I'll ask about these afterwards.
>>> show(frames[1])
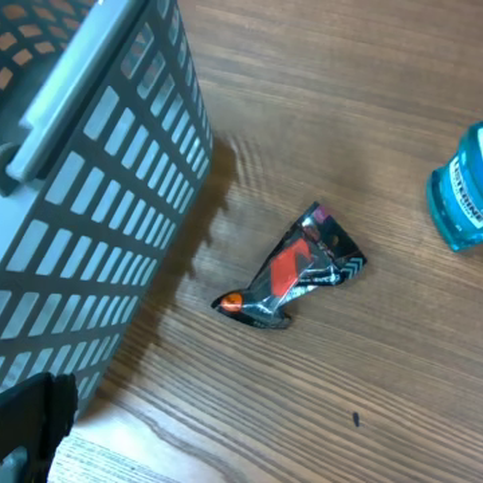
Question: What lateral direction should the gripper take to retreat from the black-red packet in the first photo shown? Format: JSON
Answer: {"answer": "left"}

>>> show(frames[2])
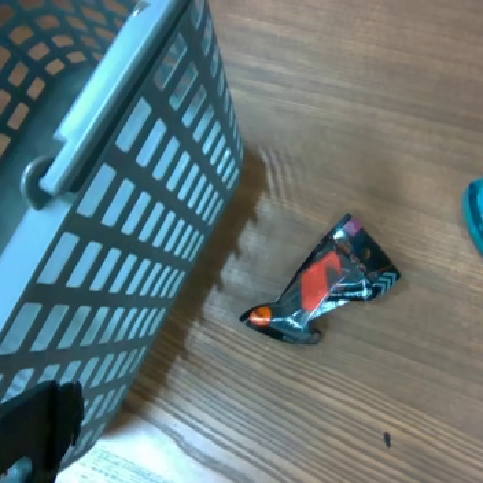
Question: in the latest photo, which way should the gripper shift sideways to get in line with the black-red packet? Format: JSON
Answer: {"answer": "right"}

